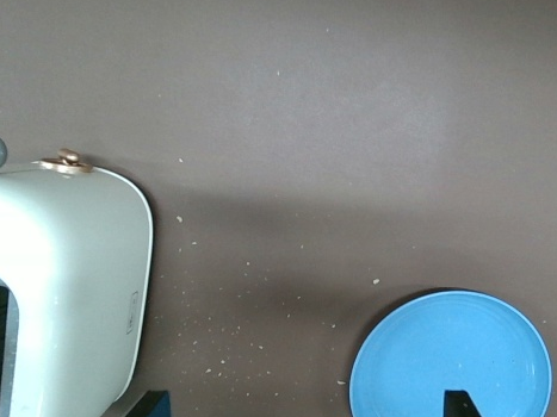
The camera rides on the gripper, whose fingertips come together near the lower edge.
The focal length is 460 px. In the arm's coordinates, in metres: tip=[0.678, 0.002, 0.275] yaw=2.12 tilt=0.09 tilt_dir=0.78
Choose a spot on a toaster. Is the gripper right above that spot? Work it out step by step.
Toaster: at (54, 232)
Where the gripper would land: (320, 237)
Error right in the picture ≈ -0.161 m
Error up in the picture ≈ 0.038 m
Picture right, in the arm's axes = (cos(yaw), sin(yaw)) = (cos(2.12), sin(2.12)) = (-0.522, 0.853)
Picture up, in the arm's axes = (-sin(yaw), cos(yaw)) = (-0.853, -0.522)
Move = error right × picture right + error up × picture up = -0.161 × (-0.522, 0.853) + 0.038 × (-0.853, -0.522) = (0.052, -0.157) m
Goal = tip + move = (0.678, 0.002) + (0.052, -0.157) = (0.730, -0.155) m
Distance to move = √(0.052² + (-0.157)²) = 0.165 m
Lined up (within 0.02 m)? 0.165 ≥ 0.02, so no
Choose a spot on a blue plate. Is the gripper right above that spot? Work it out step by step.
Blue plate: at (446, 340)
Where the gripper would land: (320, 237)
Error right in the picture ≈ 0.122 m
Error up in the picture ≈ -0.107 m
Picture right, in the arm's axes = (cos(yaw), sin(yaw)) = (cos(2.12), sin(2.12)) = (-0.522, 0.853)
Picture up, in the arm's axes = (-sin(yaw), cos(yaw)) = (-0.853, -0.522)
Move = error right × picture right + error up × picture up = 0.122 × (-0.522, 0.853) + (-0.107) × (-0.853, -0.522) = (0.028, 0.160) m
Goal = tip + move = (0.678, 0.002) + (0.028, 0.160) = (0.706, 0.162) m
Distance to move = √(0.028² + 0.160²) = 0.162 m
Lined up (within 0.02 m)? 0.162 ≥ 0.02, so no
